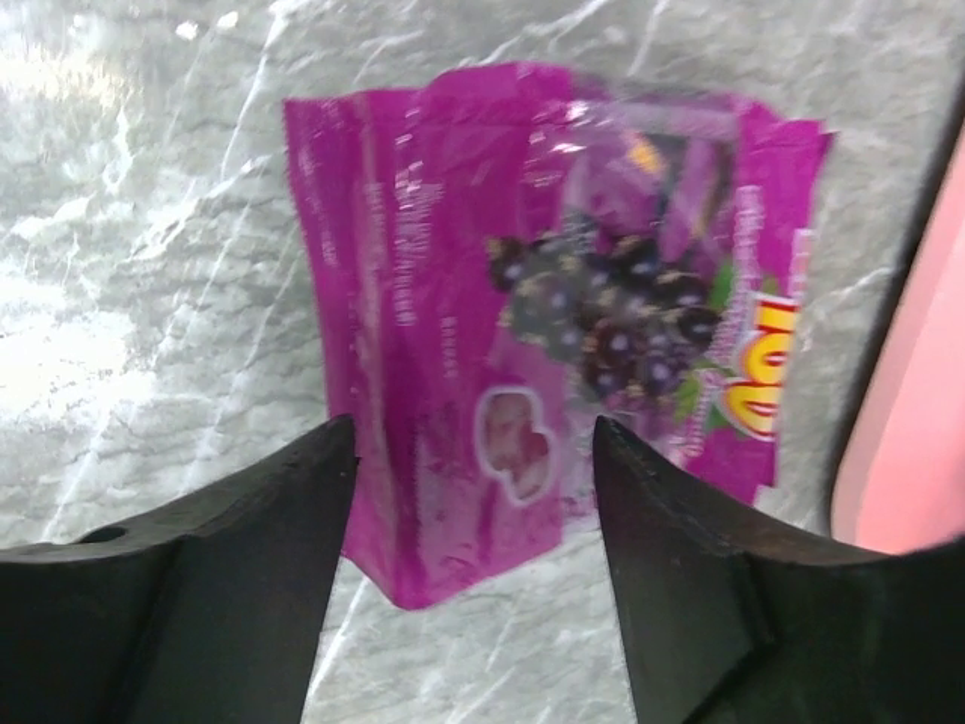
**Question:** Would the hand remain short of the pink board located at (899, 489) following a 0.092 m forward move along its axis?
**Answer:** nope

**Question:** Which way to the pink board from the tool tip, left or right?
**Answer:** right

